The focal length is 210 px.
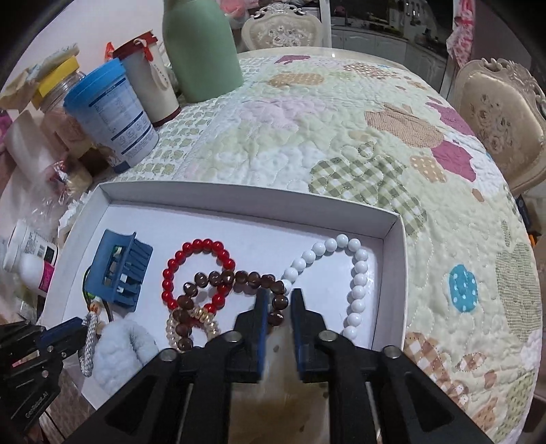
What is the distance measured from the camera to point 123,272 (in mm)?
139

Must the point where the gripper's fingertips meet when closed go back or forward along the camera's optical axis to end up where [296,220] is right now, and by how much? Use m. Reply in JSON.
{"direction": "forward", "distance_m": 0.034}

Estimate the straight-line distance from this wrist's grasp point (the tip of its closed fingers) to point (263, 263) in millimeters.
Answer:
34

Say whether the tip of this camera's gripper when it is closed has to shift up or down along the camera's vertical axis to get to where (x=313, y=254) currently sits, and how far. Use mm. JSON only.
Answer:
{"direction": "up", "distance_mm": 28}

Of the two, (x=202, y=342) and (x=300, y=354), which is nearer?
(x=300, y=354)

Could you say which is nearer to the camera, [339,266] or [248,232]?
[339,266]

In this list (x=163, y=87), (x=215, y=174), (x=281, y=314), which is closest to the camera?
(x=281, y=314)

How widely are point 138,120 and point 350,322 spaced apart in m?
0.35

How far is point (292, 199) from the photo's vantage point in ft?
0.49

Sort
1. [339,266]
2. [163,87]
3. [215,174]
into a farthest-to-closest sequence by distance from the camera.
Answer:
[163,87]
[215,174]
[339,266]

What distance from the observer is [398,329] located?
0.316ft

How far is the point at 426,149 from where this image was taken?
0.642 ft

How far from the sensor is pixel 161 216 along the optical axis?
192 millimetres

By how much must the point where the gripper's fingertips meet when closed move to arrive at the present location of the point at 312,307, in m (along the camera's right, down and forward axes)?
(0.024, 0.007, 0.006)

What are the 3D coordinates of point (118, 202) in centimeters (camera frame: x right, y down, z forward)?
(-20.6, -5.3, 21.9)

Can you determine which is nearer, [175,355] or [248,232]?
[175,355]

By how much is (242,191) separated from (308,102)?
21.5 centimetres

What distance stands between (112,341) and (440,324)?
0.756 ft

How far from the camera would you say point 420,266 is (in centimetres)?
13.7

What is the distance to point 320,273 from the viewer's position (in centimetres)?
14.5

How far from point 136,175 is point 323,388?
32.6 centimetres

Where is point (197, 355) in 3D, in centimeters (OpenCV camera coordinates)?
(-2.9, 4.3, 6.8)

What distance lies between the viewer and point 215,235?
172 mm

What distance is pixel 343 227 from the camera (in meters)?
0.15

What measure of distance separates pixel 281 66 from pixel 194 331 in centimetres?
56.0

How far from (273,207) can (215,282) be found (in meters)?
0.07

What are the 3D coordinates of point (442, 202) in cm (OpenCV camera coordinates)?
(16.9, -4.1, 16.0)
